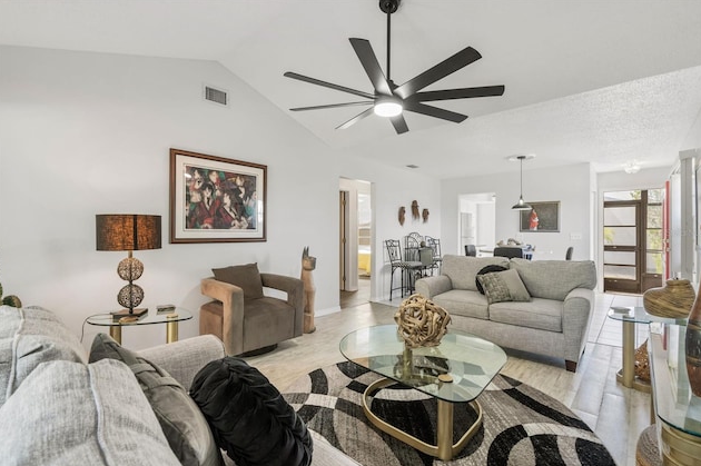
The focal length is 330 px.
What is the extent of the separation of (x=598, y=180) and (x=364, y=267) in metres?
5.40

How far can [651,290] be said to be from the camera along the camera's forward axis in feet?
6.57

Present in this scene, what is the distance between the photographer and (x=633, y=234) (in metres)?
6.33

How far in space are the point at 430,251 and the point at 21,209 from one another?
574 centimetres

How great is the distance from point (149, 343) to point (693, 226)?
5.72 m

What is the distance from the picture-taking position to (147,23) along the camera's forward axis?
2.56 meters

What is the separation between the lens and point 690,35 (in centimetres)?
224

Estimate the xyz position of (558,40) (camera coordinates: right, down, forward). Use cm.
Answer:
(155, -144, 244)

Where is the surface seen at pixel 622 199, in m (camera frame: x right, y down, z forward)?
(5.36, -0.66, 6.47)

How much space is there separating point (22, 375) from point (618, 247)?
8.34 meters

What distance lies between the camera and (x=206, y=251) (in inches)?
136

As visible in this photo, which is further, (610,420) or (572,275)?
(572,275)

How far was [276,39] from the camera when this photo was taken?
298 cm

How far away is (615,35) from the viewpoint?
232cm

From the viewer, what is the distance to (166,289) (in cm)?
315

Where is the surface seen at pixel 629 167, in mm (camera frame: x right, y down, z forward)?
(4889, -1153, 5755)

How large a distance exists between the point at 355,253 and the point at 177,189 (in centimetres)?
406

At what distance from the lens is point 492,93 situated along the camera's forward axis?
207cm

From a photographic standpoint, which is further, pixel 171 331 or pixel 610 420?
pixel 171 331

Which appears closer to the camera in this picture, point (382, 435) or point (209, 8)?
point (382, 435)

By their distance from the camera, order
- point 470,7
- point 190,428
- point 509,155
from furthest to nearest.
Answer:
point 509,155, point 470,7, point 190,428

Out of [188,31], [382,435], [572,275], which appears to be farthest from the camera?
[572,275]

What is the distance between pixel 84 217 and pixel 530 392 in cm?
374
